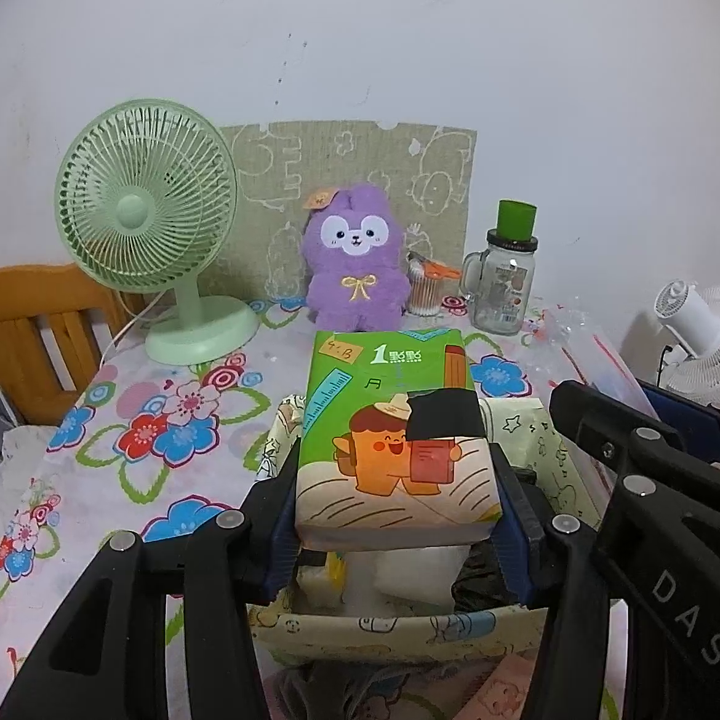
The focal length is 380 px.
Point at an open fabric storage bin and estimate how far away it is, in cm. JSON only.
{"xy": [391, 621], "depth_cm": 12.8}
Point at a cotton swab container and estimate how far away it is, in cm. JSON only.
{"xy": [427, 289], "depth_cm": 55.6}
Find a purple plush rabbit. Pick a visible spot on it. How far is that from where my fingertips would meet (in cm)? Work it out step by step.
Where the fingertips would meet: pixel (393, 448), depth ≈ 13.1 cm
Purple plush rabbit: pixel (357, 264), depth ≈ 48.2 cm
Forward = object depth − fingertip depth = 48.2 − 13.1 = 35.1 cm
Right of the fingertips ≈ -4.8 cm
Down from the fingertips ≈ -14.5 cm
Distance = √(forward² + right² + down²) = √(35.1² + (-4.8)² + (-14.5)²) = 38.3 cm
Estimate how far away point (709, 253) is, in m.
0.690
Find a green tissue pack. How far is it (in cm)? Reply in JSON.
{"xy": [397, 449], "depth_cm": 9.7}
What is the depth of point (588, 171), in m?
0.565
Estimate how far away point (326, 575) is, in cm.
18.3
